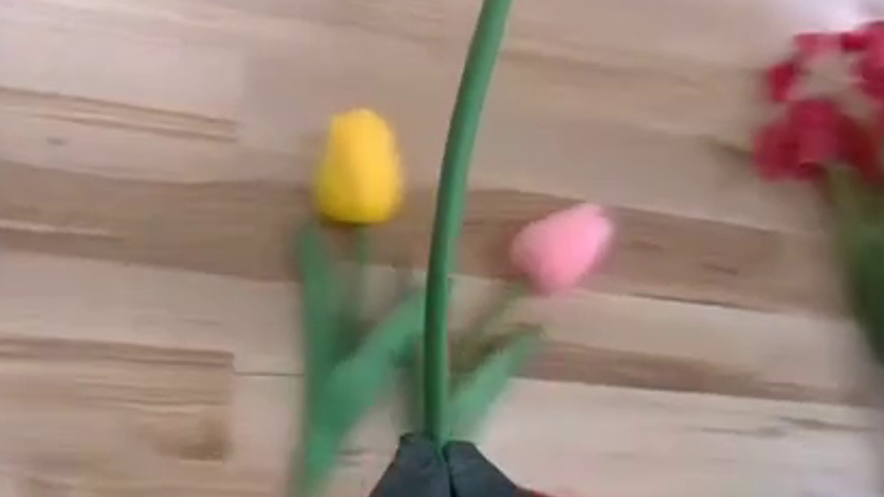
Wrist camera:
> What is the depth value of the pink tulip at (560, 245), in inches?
12
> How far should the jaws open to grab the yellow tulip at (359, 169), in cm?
3
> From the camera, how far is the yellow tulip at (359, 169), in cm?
27
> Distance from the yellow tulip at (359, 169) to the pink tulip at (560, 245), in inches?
4
